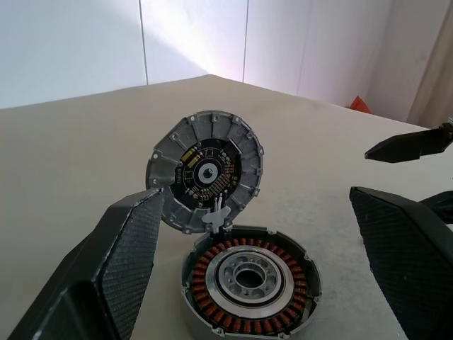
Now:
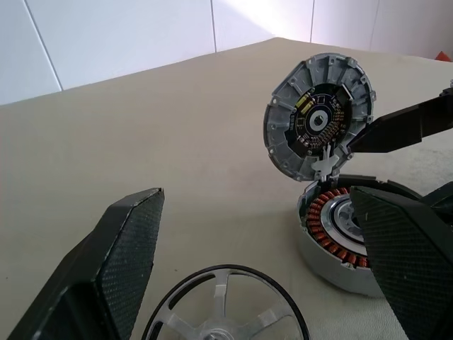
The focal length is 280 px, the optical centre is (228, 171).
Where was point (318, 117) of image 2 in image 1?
[207, 170]
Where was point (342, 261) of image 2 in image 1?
[219, 325]
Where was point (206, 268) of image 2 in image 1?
hidden
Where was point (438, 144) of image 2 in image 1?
[337, 187]
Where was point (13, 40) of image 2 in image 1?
out of view
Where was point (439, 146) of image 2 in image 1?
[338, 189]
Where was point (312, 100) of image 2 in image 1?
[199, 154]
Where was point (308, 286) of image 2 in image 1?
out of view
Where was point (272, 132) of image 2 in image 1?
[155, 186]
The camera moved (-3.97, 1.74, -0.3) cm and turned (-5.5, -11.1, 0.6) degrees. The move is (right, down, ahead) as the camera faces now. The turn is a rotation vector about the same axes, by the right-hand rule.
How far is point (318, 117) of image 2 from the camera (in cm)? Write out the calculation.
In image 1: (207, 170)
Lens distortion: small
Without the rotation = (207, 170) rotated by (5.5, 11.1, -0.6) degrees = (261, 143)
Shift in x = 261 - 318 = -57 px
Pixels from centre = 261 - 228 = 33 px
Depth = (focal length × move right - pixels from centre × move ahead) / shift = (280 × (-3.97) - 33 × (-0.3)) / (-57) = (-1111.6 - (-9.9)) / (-57) = -1101.7 / (-57) = 19.3 cm
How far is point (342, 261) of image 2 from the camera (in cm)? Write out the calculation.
In image 1: (219, 325)
Lens distortion: small
Without the rotation = (219, 325) rotated by (5.5, 11.1, -0.6) degrees = (274, 293)
Shift in x = 274 - 342 = -68 px
Pixels from centre = 274 - 228 = 46 px
Depth = (focal length × move right - pixels from centre × move ahead) / shift = (280 × (-3.97) - 46 × (-0.3)) / (-68) = (-1111.6 - (-13.8)) / (-68) = -1097.8 / (-68) = 16.1 cm
